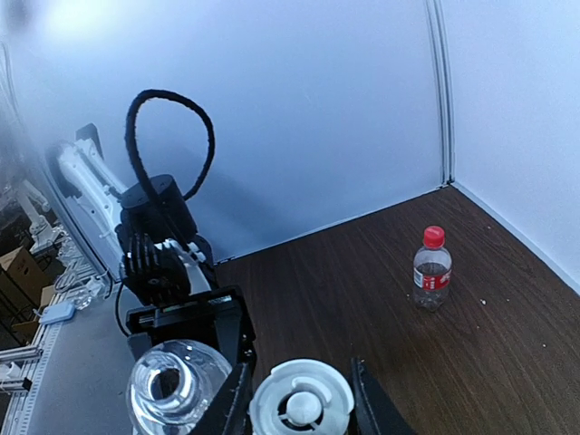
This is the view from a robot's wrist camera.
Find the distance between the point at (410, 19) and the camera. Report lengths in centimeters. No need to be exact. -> 58 centimeters.
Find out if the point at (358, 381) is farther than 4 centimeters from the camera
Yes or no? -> Yes.
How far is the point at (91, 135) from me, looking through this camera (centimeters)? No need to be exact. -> 39 centimeters.
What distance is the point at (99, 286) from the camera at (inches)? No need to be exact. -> 29 inches.
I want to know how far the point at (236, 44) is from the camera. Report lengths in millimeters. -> 549 millimeters.
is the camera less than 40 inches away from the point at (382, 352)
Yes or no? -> Yes.
